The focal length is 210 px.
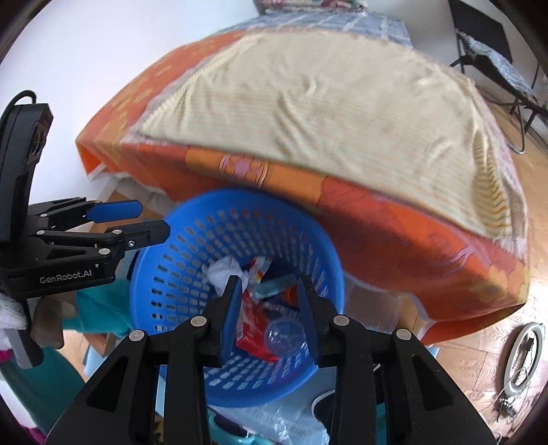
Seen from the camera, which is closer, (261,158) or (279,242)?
(261,158)

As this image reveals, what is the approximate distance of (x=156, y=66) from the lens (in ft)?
1.79

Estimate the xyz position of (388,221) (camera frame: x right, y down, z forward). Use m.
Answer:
(0.098, -0.005, 0.154)

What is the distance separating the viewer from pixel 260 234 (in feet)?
1.10

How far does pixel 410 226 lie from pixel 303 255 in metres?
0.16

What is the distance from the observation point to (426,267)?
0.16 m

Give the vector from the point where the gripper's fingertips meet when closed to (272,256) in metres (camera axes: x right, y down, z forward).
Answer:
(0.005, 0.022, 0.285)

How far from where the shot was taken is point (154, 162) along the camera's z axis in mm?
272

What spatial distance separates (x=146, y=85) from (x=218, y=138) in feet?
1.59

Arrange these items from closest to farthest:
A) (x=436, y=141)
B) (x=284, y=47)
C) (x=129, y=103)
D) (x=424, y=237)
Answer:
(x=424, y=237), (x=436, y=141), (x=284, y=47), (x=129, y=103)

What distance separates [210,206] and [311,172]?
14.5 cm

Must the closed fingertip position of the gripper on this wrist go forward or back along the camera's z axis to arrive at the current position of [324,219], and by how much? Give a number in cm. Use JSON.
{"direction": "forward", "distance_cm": 6.8}

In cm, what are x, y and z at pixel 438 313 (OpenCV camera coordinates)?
(26.3, 13.5, 22.8)

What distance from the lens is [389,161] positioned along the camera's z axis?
170 millimetres

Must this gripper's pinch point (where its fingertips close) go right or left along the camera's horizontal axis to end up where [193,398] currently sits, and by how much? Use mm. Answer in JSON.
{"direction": "left", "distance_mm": 22}

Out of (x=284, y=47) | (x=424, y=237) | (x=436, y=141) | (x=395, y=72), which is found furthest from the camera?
(x=284, y=47)

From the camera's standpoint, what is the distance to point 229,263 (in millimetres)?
362

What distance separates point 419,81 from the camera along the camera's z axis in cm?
21.9

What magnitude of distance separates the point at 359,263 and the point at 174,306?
273 millimetres

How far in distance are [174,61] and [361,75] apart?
0.63 meters

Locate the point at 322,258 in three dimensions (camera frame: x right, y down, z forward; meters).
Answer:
(0.055, 0.032, 0.210)

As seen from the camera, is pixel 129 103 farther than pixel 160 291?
Yes

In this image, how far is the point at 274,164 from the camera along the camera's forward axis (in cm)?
19.2

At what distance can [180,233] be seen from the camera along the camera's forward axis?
27.8 centimetres

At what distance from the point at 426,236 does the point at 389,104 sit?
0.17 meters

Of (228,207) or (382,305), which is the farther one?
(382,305)

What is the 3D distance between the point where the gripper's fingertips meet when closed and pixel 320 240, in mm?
93
